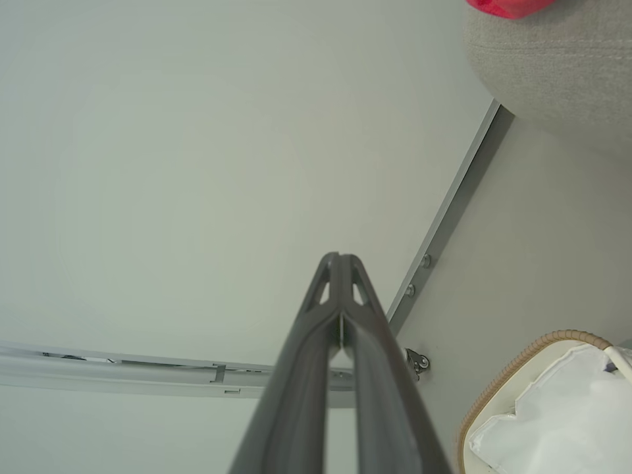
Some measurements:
what is distance of the spot at (461, 152) to the camera
(Unit: m)
Answer: 0.661 m
Distance of the spot at (502, 363) relative to the spot at (198, 171) (m)?
Answer: 0.679 m
closest to cam between the spot at (471, 346) and the spot at (568, 403)?
Answer: The spot at (568, 403)
